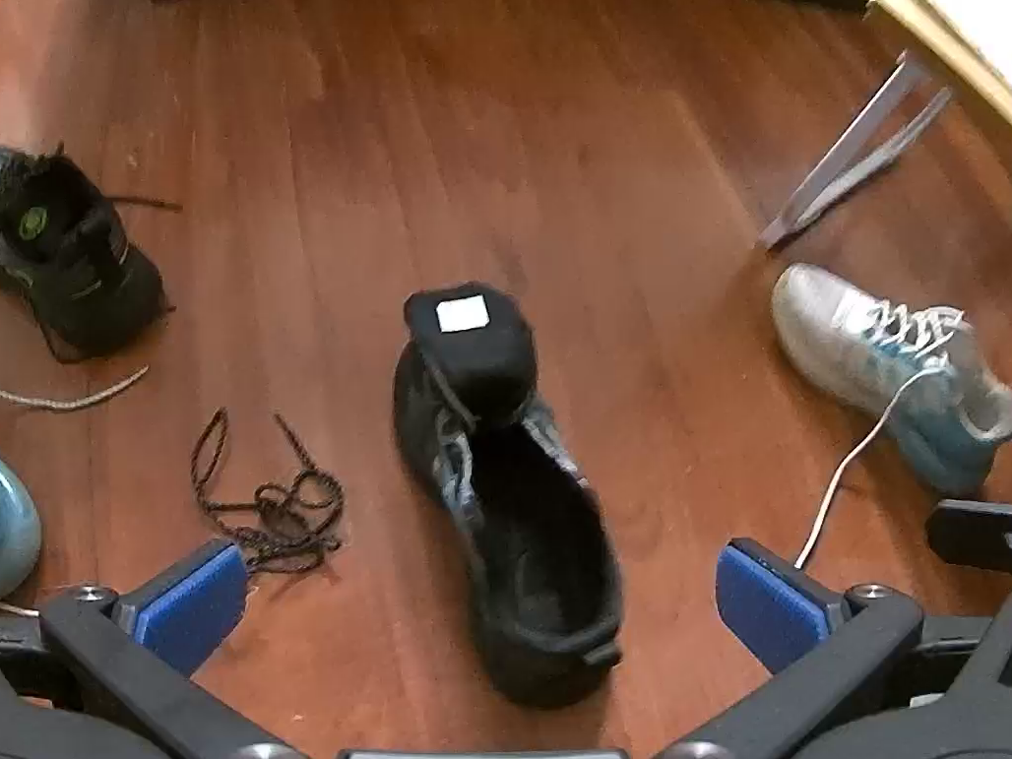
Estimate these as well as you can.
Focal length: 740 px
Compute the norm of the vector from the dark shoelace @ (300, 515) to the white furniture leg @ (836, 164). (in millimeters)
514 mm
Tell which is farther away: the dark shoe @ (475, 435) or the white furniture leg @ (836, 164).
the white furniture leg
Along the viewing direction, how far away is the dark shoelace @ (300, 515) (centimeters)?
49.3 cm
